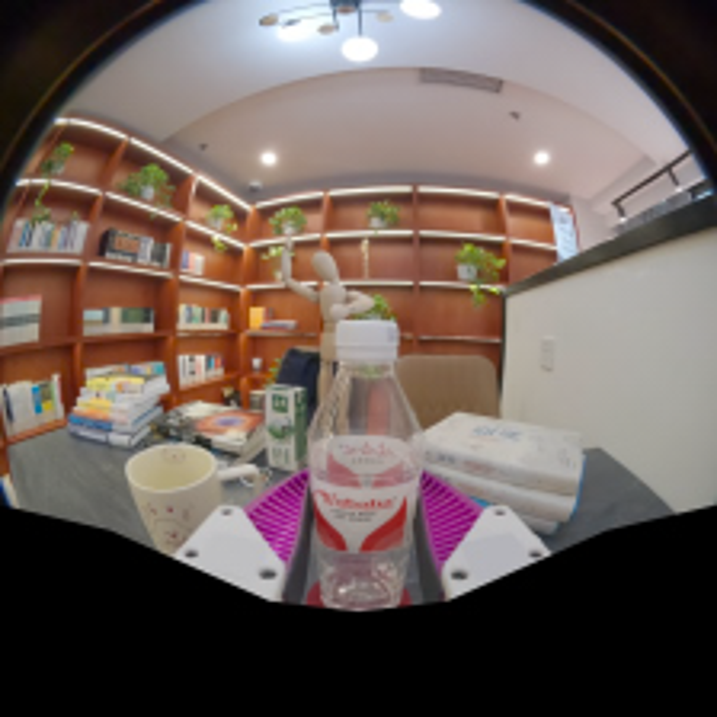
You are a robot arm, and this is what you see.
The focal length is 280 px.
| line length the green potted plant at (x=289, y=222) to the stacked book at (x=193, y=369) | 1538 millimeters |
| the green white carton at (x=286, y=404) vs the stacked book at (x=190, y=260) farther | the stacked book |
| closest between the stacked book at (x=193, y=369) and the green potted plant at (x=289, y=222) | the stacked book |
